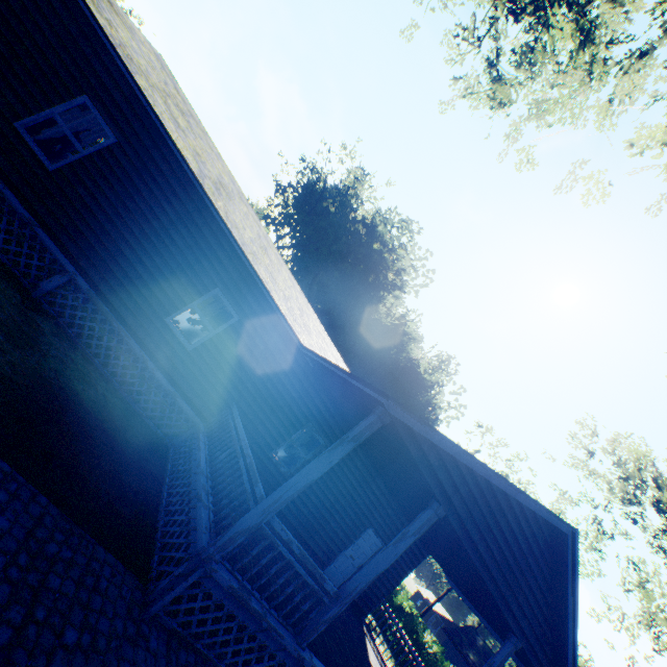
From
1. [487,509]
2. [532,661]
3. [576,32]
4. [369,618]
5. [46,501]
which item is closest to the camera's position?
[46,501]

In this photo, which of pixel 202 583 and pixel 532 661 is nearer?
pixel 202 583

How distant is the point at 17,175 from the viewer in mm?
7227

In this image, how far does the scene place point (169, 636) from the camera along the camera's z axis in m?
4.77

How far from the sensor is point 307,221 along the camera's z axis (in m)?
42.0

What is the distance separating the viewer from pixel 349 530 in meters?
11.9

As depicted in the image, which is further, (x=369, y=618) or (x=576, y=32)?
(x=369, y=618)

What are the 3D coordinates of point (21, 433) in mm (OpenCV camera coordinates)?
(-4405, 1405, 4707)

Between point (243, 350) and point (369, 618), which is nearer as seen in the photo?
point (243, 350)

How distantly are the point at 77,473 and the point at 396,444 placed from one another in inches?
213

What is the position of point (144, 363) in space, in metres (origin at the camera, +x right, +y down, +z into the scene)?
(-4.95, 0.78, 8.72)

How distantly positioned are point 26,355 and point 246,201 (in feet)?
31.2

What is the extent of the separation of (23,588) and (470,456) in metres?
6.01

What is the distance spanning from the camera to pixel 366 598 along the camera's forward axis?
12.6 m

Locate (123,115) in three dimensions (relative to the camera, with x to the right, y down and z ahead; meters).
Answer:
(-4.90, -5.09, 7.78)

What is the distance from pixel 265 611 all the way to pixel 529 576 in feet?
21.1

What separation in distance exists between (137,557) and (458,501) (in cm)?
572

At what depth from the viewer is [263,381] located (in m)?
9.92

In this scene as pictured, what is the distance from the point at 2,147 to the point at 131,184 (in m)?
2.40

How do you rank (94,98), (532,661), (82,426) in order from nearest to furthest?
1. (82,426)
2. (94,98)
3. (532,661)

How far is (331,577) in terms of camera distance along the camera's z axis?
38.9 ft

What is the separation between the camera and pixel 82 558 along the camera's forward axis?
4289mm

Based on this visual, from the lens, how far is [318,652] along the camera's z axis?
651cm
